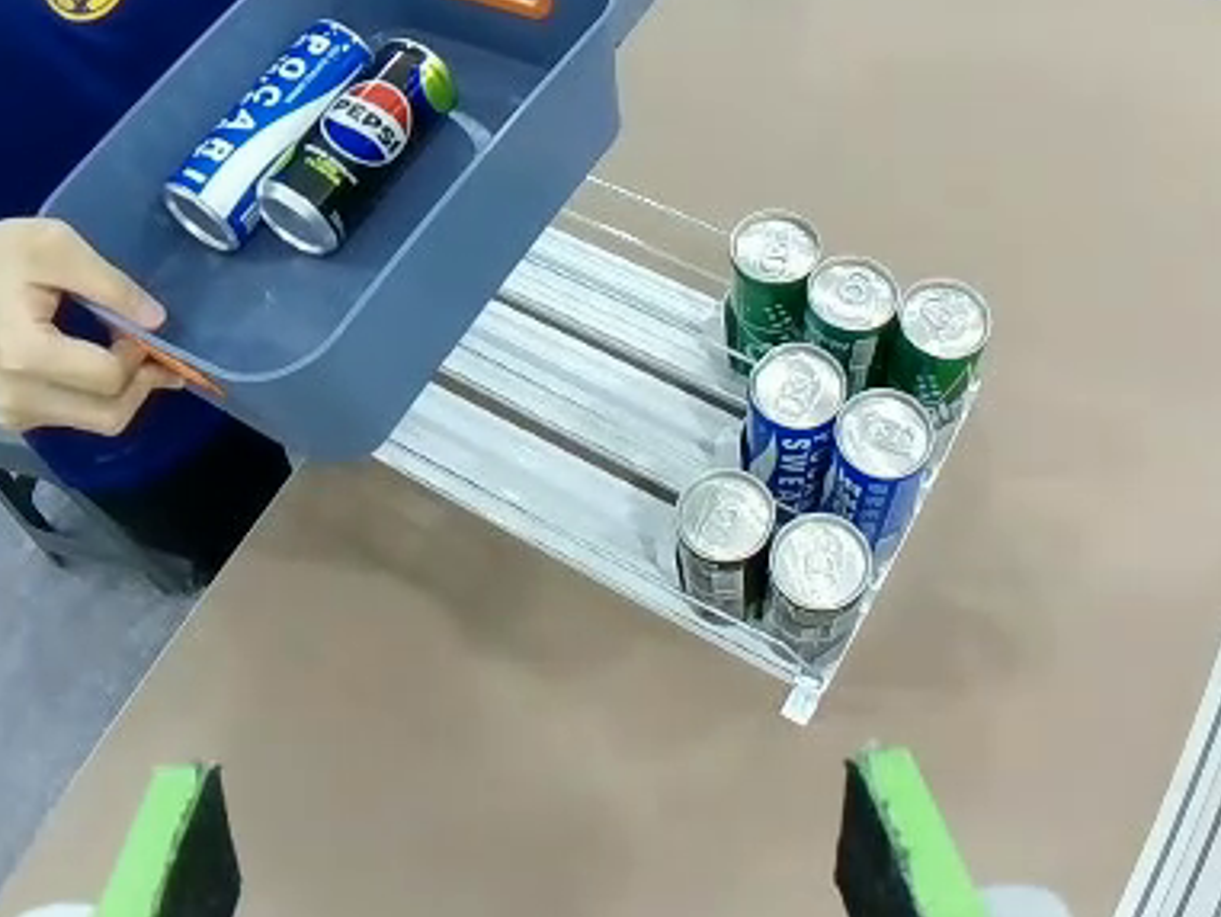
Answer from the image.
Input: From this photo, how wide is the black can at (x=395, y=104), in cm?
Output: 4.7
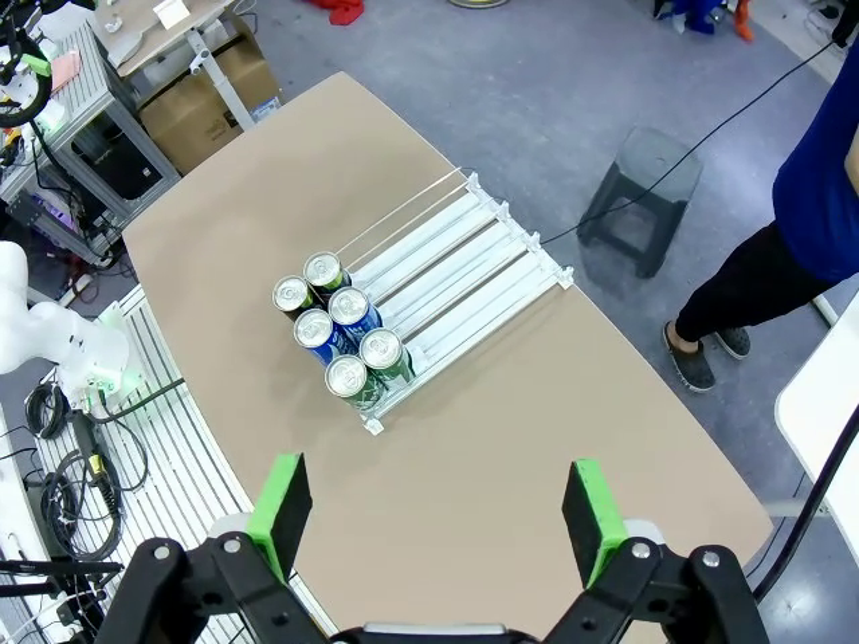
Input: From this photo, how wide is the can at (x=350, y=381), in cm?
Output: 4.7
